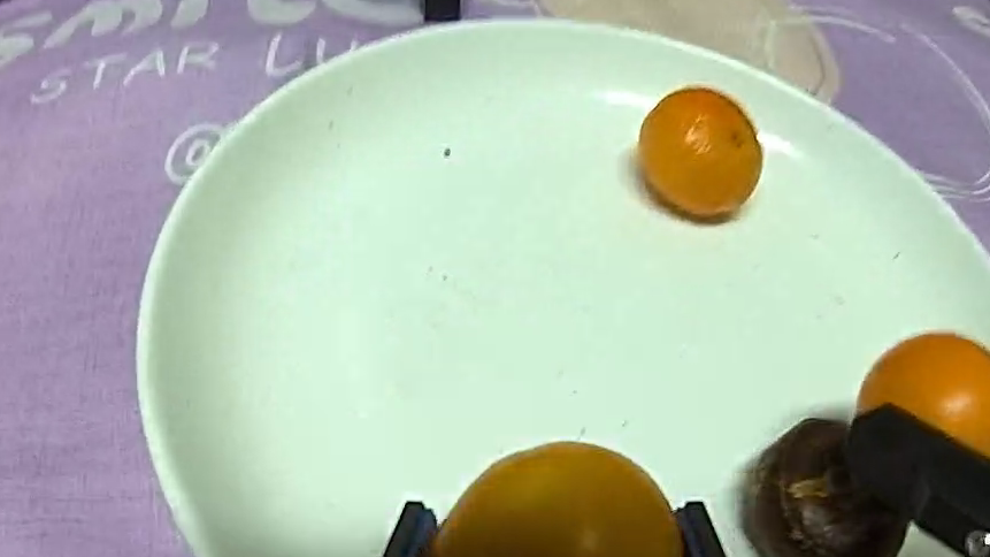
direction to move the white plate at column 322, row 299 to reach the small mandarin, left or right: right
the orange-yellow fruit at column 546, row 529 is the destination; in depth from the camera, the small mandarin goes closer
toward the white plate at column 322, row 299, the camera-relative depth direction for the orange-yellow fruit at column 546, row 529: farther
the on-screen vertical direction for getting the white plate at column 322, row 299 to the small mandarin is up
Looking at the image, the white plate at column 322, row 299 is positioned relative to the orange-yellow fruit at column 546, row 529 in this vertical direction: up.
